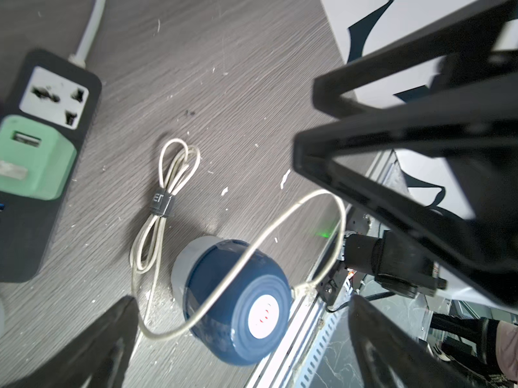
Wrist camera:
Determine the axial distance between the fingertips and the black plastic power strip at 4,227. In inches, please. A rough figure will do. 2 in ahead.
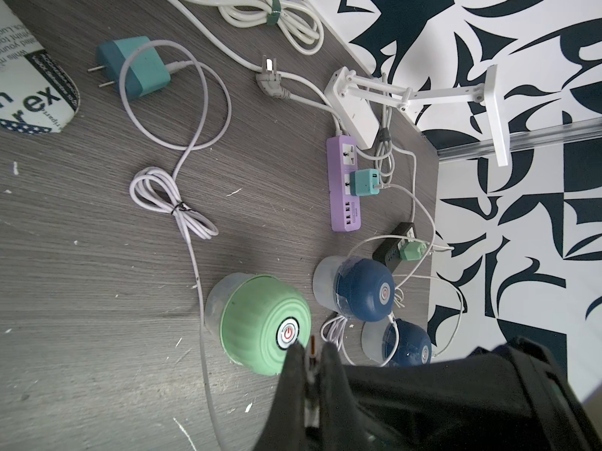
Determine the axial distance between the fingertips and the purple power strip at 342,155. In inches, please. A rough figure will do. 15 in ahead.
